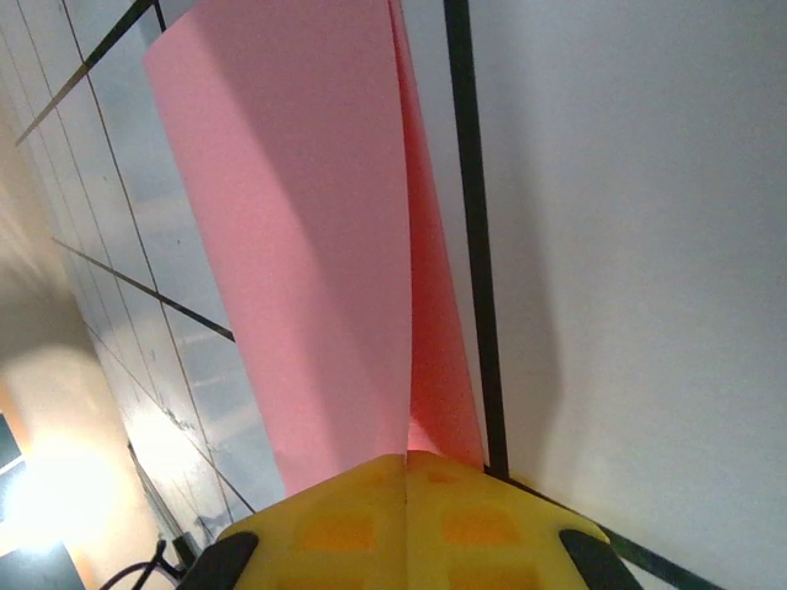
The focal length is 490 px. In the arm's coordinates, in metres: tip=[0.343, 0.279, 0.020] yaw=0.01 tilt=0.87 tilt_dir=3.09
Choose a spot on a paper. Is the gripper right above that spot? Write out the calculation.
Paper: pixel (306, 245)
Where the gripper would land: (428, 463)
Offset right in the image ≈ -0.034 m
Offset up in the image ≈ 0.038 m
Image right, in the arm's axes = (cos(yaw), sin(yaw)) = (cos(0.01), sin(0.01)) = (1.000, 0.010)
Image up, in the arm's axes = (-sin(yaw), cos(yaw)) = (-0.010, 1.000)
Move = offset right * image right + offset up * image up = -0.034 * (1.000, 0.010) + 0.038 * (-0.010, 1.000) = (-0.034, 0.038) m
Target = tip + move = (0.343, 0.279) + (-0.034, 0.038) = (0.309, 0.317) m
Length of the move = sqrt((-0.034)^2 + 0.038^2) = 0.051 m
Lined up (within 0.02 m)? 0.051 >= 0.02, so no
